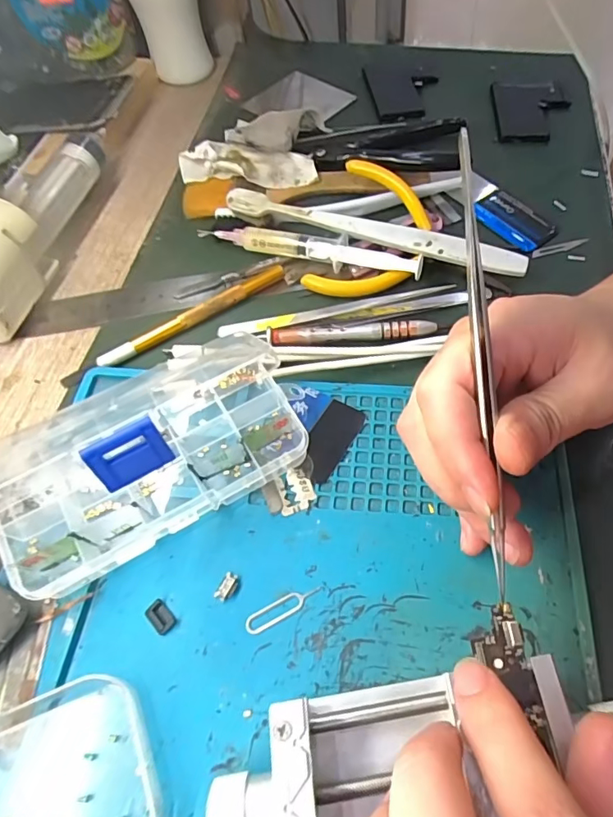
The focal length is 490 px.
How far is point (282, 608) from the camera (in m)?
0.20
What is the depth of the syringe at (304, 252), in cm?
29.7
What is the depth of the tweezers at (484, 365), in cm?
16.5
